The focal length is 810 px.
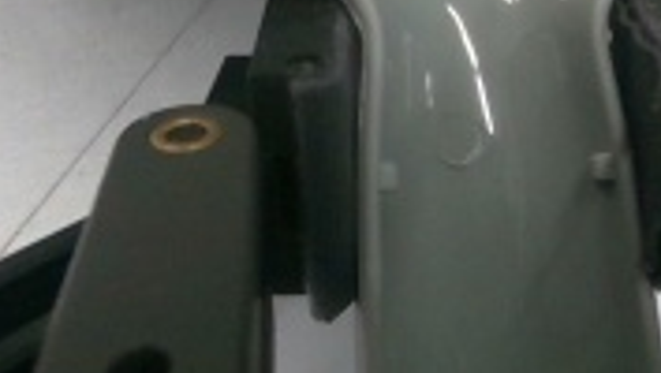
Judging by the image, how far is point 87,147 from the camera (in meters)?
0.120

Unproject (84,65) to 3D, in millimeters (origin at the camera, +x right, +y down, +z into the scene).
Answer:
(-35, -18, 120)

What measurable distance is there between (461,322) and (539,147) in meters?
0.021

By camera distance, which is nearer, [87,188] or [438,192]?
[438,192]

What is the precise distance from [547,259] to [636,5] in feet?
0.102

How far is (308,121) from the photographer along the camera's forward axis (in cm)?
8.0

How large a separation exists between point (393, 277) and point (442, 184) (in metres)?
0.011

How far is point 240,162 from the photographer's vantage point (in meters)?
0.076

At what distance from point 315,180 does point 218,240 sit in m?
0.018

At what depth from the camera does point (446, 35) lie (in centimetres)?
9.4

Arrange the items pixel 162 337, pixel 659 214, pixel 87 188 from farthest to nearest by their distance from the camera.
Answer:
1. pixel 87 188
2. pixel 659 214
3. pixel 162 337

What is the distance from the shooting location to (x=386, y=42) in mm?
94

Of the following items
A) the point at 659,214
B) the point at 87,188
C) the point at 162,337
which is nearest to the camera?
the point at 162,337

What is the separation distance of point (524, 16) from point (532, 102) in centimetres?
1.1

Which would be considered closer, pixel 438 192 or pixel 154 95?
pixel 438 192

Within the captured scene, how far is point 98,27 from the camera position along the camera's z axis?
12.1 centimetres

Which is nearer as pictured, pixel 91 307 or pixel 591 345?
pixel 91 307

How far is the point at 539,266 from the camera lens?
0.087 m

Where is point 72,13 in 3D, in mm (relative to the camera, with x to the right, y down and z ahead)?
(-37, -26, 121)

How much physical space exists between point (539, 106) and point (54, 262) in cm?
5.3

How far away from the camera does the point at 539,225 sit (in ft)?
0.287

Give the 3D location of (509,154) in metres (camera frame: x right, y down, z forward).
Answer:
(0.020, -0.004, 0.090)

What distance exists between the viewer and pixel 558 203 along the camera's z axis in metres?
0.088
